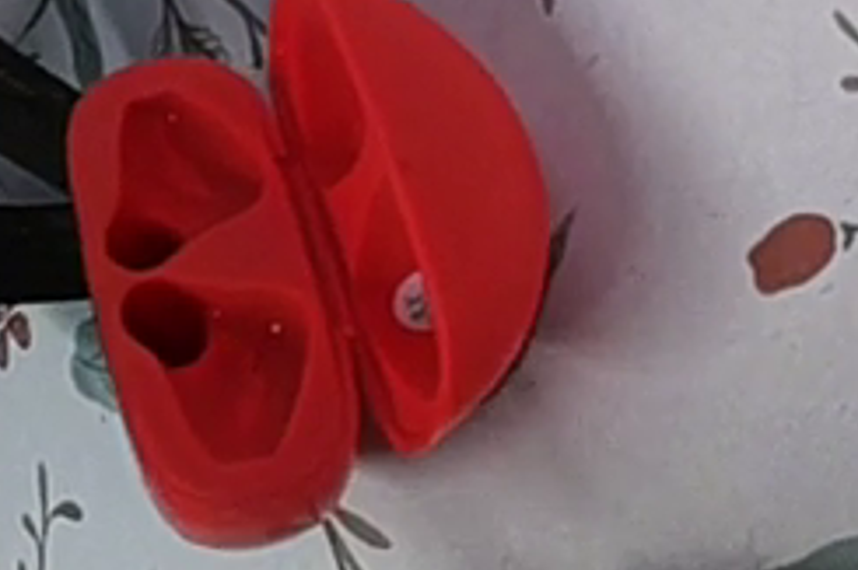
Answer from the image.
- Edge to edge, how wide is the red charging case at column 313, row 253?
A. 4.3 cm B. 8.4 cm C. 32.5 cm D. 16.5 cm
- A
